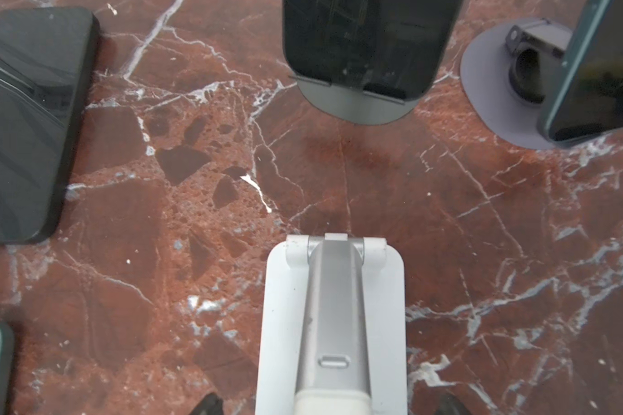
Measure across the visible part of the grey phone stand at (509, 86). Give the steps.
Actual span ≈ 6.6 cm
Opposite edges: (502, 138), (520, 19)
Apparent span = √((520 - 502)² + (138 - 19)²) = 120 px
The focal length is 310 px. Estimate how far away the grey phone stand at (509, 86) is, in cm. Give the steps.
Depth = focal length · actual span / apparent span = 310 · 6.6 / 120 = 17.1 cm
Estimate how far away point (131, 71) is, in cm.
19.8
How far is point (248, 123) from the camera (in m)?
0.184
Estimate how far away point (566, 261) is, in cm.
15.7
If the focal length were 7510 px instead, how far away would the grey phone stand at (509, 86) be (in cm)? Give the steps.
Depth = focal length · actual span / apparent span = 7510 · 6.6 / 120 = 413.1 cm
